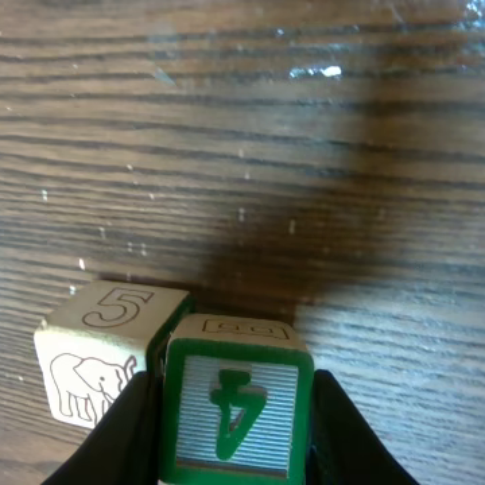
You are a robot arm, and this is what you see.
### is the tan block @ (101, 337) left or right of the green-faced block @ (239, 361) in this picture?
left

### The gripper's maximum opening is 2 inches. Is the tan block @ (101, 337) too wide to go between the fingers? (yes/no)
No.

